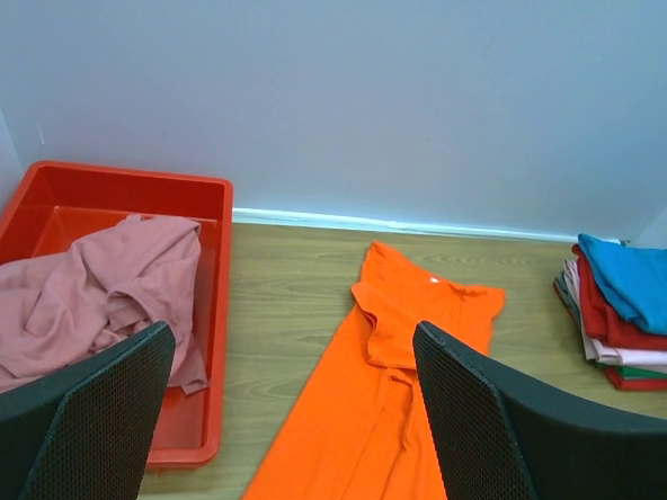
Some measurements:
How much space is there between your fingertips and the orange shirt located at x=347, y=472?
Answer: 16.5 in
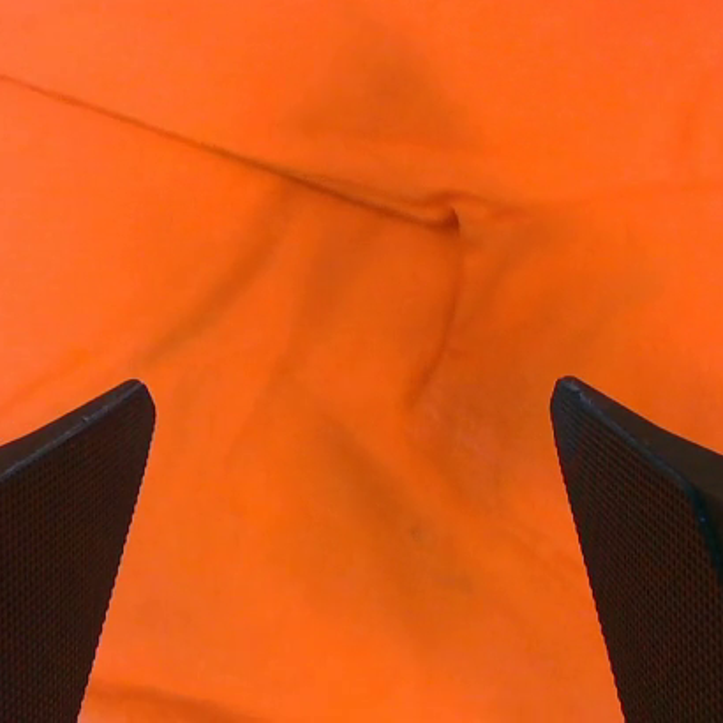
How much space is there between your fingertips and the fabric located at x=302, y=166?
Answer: 4.1 in
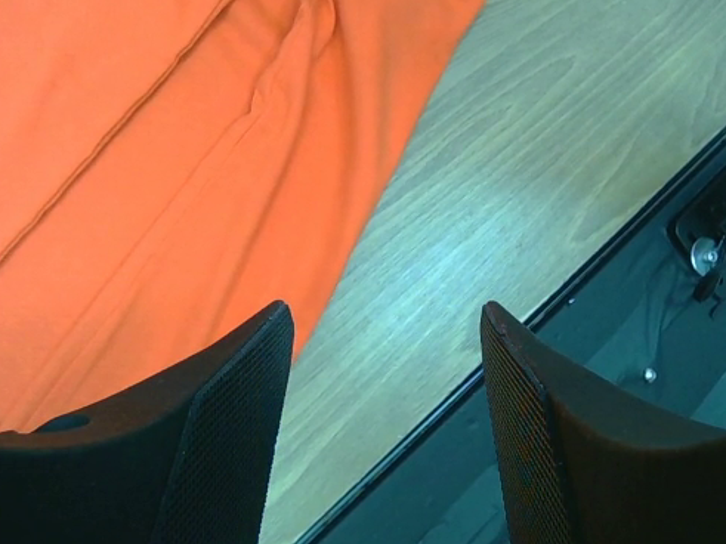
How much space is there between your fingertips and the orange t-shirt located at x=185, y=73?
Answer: 8.6 in
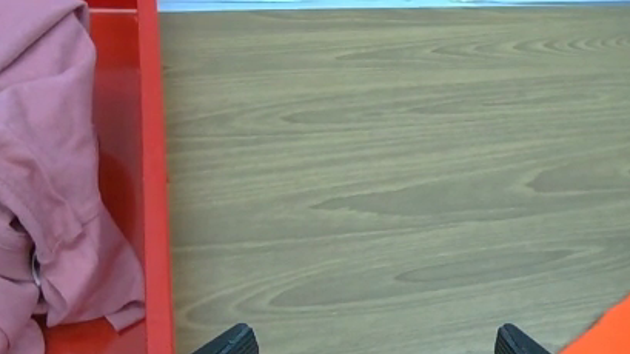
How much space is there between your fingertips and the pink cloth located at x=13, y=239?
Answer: 10.9 in
